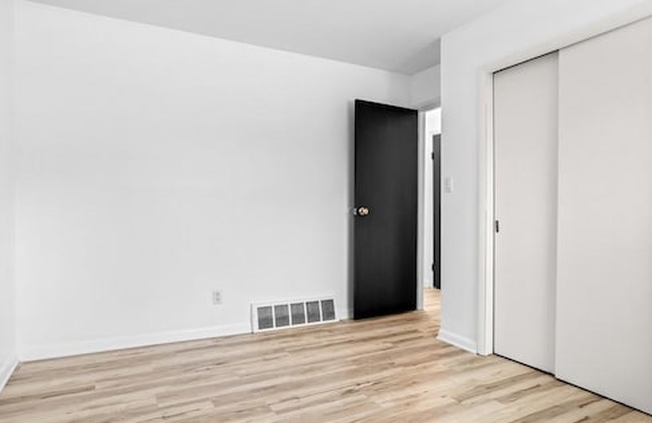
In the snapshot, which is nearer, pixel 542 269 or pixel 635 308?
pixel 635 308

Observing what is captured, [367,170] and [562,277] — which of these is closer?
[562,277]

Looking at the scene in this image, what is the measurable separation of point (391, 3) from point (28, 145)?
2681 mm

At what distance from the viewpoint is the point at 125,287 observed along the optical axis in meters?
3.29

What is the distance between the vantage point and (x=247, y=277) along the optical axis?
12.3ft

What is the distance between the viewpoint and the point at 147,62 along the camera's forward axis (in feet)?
11.2

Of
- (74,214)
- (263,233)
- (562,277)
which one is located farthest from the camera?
(263,233)

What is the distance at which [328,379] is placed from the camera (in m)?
2.66

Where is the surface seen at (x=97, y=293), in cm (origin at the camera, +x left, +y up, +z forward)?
(168, -61, 321)

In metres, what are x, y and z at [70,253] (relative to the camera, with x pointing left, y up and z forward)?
(1.83, -0.31, 3.14)

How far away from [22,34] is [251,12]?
156cm

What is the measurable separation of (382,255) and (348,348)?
4.11 feet

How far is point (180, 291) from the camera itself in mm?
3466

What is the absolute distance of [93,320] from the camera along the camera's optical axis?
319cm

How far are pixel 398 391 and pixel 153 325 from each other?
199 centimetres

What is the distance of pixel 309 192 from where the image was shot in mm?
4072

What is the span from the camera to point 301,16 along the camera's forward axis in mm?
3231

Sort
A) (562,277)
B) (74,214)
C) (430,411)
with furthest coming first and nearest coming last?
(74,214), (562,277), (430,411)

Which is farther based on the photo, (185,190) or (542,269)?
(185,190)

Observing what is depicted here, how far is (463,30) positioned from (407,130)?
130 centimetres

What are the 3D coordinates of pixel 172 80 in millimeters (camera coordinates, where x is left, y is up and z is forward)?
(1213, 1027, 3480)

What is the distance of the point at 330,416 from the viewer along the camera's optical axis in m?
2.16

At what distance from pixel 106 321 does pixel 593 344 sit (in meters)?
3.26
